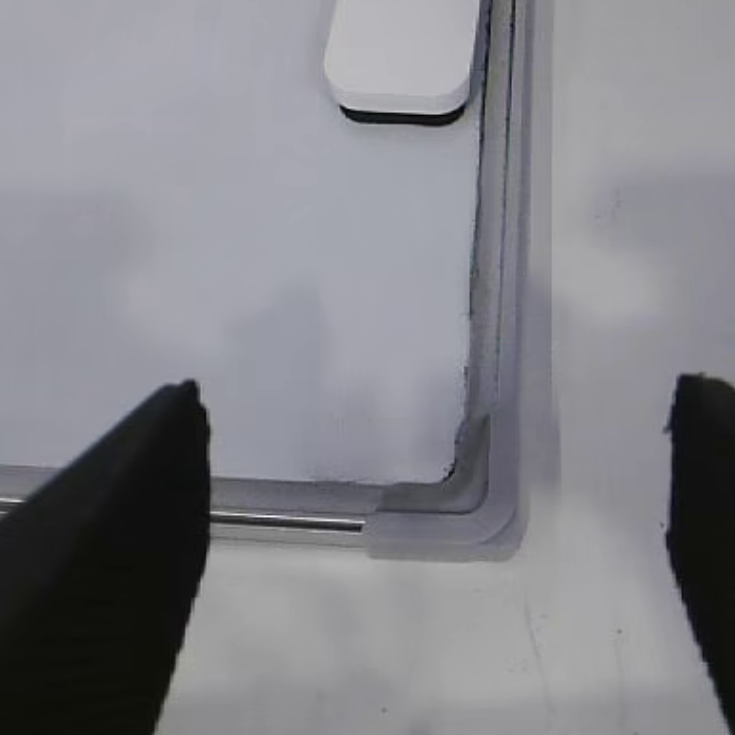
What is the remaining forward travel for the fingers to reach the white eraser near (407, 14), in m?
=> Still 0.298 m.
